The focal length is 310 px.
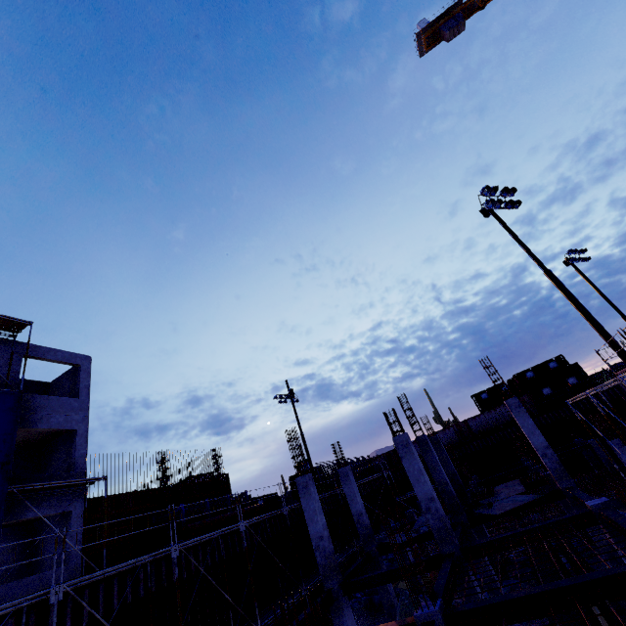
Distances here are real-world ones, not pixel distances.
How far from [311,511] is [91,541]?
11280 millimetres

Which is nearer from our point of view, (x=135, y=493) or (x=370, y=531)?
(x=370, y=531)

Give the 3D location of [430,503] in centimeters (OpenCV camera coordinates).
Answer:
(446, 719, 1184)

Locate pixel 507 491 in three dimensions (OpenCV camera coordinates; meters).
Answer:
(11.16, 10.26, 17.98)

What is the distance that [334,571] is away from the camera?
12.6 m

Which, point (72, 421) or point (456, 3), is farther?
point (456, 3)

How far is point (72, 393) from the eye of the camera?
19.4 metres

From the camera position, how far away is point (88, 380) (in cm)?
1922

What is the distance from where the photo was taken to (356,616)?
19.8m

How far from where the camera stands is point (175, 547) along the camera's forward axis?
12.1m

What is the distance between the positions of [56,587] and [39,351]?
43.9ft

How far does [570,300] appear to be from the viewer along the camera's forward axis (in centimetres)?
1570

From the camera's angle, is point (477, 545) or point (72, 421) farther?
point (72, 421)

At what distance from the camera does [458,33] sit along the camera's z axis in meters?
42.2

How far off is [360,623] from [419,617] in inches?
629

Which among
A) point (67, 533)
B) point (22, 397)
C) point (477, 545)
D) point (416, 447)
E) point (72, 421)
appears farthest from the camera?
point (416, 447)

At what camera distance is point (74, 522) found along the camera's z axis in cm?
1520

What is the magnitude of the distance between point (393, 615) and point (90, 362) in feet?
72.5

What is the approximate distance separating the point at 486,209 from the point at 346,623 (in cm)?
2183

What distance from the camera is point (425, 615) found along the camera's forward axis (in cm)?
702

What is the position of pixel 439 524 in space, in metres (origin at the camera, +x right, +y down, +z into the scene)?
(4.65, 7.78, 11.50)

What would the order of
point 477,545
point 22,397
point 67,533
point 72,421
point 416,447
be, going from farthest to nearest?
point 416,447
point 72,421
point 22,397
point 67,533
point 477,545

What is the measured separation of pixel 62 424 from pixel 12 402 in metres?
3.47
